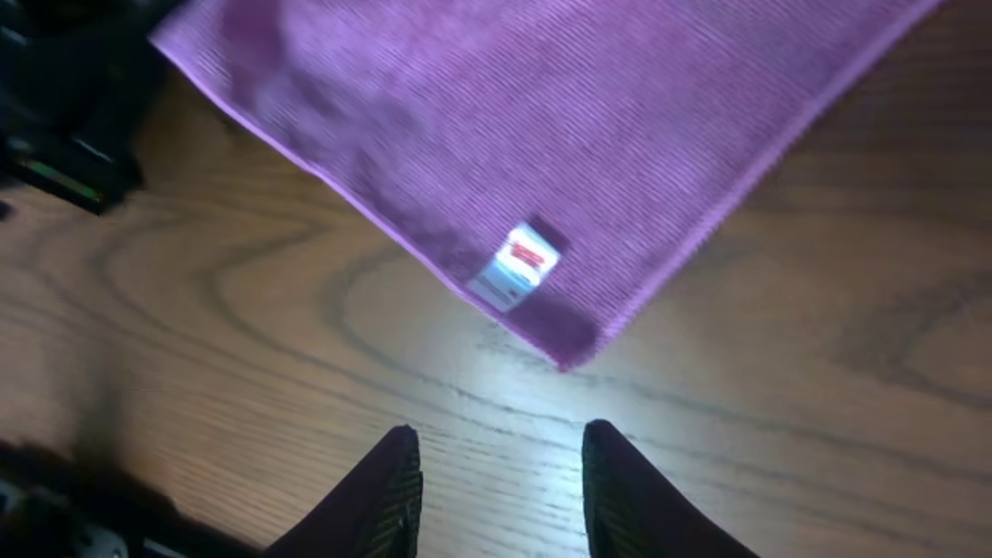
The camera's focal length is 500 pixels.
distance left right from fingers to the cloth at [586, 118]?
=> right: 3.6 centimetres
Robot self-check: advance 30 centimetres in gripper direction; still short of the cloth at [586, 118]? Answer yes or no.
=> no
Which one, up or down in the camera frame, makes the tool point straight at the cloth at [586, 118]?
=> up
Give the depth of the tag at [524, 261] relative to the camera.
=> ~20.9 centimetres
How far left or right of the fingertips is the tag at [524, 261]?
=> right: 1.3 centimetres
